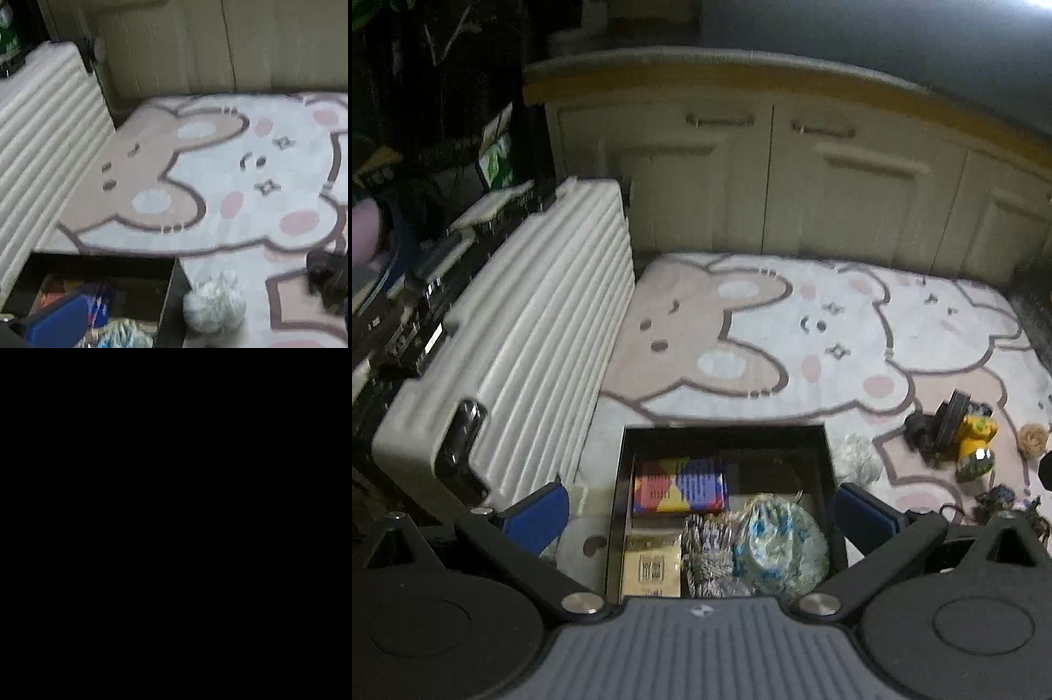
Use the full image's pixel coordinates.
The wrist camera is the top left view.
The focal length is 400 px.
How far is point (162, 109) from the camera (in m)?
0.75
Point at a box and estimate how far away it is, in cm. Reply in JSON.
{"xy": [177, 297], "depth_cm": 39.1}
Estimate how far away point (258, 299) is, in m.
0.42
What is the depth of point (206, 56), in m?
0.71
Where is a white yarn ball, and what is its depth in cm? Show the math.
Pixel: (214, 303)
Edge pixels: (184, 318), (242, 296)
Size in the image = sqrt((242 - 184)**2 + (318 - 296)**2) = 62 px
Real size ~ 6.3 cm
Depth = focal length * real size / size in the image = 400 * 6.3 / 62 = 40.6 cm
